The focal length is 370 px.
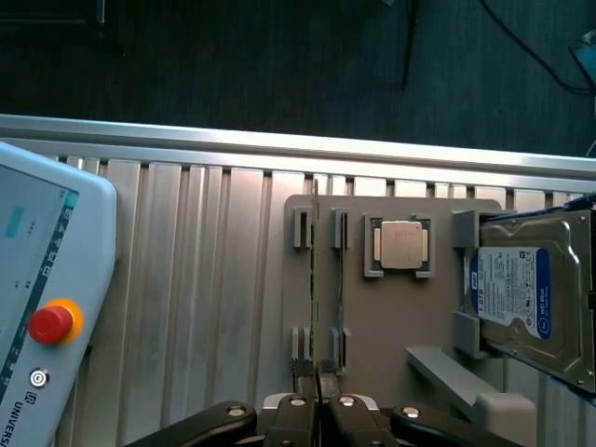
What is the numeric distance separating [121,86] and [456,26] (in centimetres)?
116.5

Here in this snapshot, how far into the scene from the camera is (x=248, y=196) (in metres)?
0.355

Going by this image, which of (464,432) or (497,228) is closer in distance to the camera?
(464,432)

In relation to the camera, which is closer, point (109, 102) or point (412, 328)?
point (412, 328)

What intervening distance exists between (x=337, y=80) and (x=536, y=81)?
706 millimetres

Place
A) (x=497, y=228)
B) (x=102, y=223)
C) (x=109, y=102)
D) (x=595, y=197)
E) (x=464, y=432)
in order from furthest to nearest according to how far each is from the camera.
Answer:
(x=109, y=102)
(x=102, y=223)
(x=497, y=228)
(x=595, y=197)
(x=464, y=432)

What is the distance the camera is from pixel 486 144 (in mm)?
1235

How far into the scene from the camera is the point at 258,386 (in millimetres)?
341

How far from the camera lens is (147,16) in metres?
1.222

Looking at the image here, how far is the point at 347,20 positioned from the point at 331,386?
1373mm

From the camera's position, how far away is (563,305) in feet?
0.708

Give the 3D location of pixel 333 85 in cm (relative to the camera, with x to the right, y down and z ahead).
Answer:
(12.3, -48.0, 122.9)

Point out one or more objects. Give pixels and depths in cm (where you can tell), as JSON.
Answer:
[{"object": "grey parts tray", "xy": [382, 327], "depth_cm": 34.0}, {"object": "ram", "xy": [318, 279]}, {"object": "hard drive", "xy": [521, 299], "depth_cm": 25.4}]

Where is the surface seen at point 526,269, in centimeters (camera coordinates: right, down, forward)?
(15.8, 2.9, 25.0)

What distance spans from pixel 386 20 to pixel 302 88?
0.384 metres

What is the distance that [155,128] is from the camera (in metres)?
0.355

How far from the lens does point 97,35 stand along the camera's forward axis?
1.110 metres

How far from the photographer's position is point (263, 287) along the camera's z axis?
0.349 metres
